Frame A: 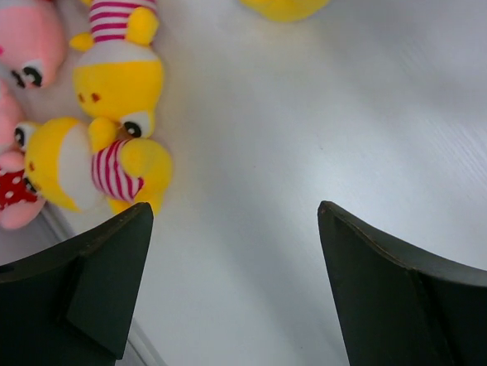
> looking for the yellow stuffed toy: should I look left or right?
Left
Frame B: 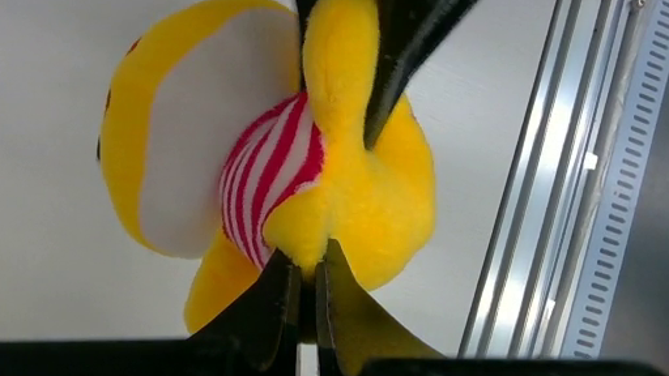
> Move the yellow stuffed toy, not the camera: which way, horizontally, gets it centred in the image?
Right
